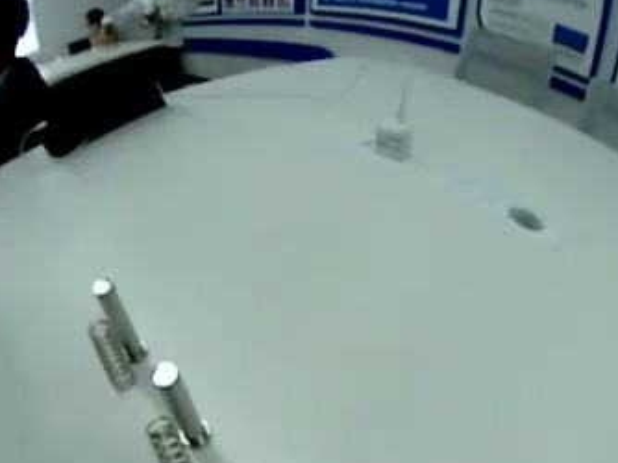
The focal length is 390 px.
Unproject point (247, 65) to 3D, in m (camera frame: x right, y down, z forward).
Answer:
(-0.562, -1.565, 3.372)

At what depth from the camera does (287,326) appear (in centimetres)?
23.7

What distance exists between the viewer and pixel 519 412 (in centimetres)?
18.4

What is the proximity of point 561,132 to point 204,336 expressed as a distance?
0.794 metres

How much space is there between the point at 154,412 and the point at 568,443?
24.2 cm

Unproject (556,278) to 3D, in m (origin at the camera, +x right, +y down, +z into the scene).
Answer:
(0.211, 0.029, 0.285)

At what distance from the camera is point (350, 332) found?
0.234 metres

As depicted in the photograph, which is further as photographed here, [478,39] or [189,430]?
[478,39]

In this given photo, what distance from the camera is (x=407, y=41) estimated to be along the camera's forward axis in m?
2.151

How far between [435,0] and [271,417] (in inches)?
92.79

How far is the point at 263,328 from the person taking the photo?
0.235m

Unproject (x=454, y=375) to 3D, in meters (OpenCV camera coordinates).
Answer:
(0.087, 0.082, 0.207)

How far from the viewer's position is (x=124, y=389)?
0.641 ft

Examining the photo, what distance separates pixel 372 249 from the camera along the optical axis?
0.995 ft

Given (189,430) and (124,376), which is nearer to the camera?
(189,430)

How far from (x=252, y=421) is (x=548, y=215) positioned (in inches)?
14.53

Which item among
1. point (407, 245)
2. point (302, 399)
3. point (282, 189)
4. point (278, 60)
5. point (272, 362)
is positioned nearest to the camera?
point (302, 399)

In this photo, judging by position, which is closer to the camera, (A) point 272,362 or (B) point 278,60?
(A) point 272,362

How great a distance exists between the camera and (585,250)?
0.324 metres

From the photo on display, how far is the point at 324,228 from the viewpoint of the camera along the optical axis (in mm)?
325

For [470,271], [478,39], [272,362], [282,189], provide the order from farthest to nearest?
[478,39], [282,189], [470,271], [272,362]

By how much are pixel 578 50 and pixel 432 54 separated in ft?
2.856

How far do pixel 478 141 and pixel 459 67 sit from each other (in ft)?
4.761
